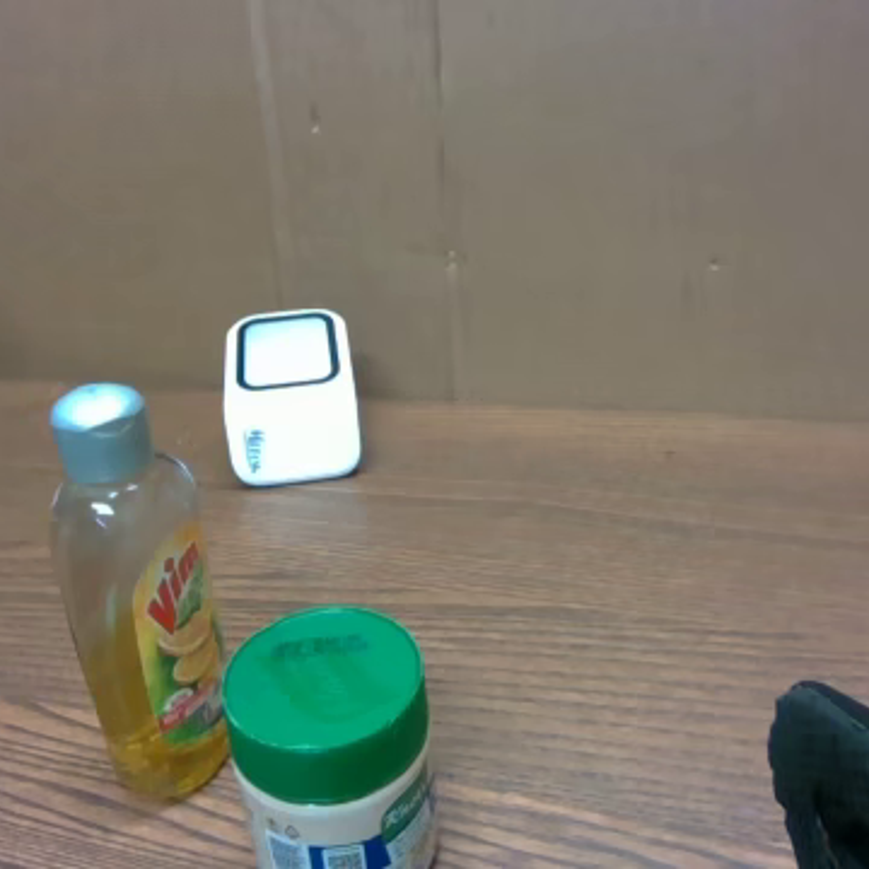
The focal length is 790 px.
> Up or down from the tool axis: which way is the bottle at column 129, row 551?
Down
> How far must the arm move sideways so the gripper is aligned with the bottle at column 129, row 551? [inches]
Left by 3.7 inches
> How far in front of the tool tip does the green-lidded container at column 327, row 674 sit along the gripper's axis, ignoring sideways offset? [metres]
0.124 metres
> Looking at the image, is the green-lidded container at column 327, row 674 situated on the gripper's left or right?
Left
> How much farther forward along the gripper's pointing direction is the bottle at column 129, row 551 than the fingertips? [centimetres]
15.7 centimetres
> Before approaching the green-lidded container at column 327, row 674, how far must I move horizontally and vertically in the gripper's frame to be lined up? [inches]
Left by 0.9 inches / down by 4.1 inches
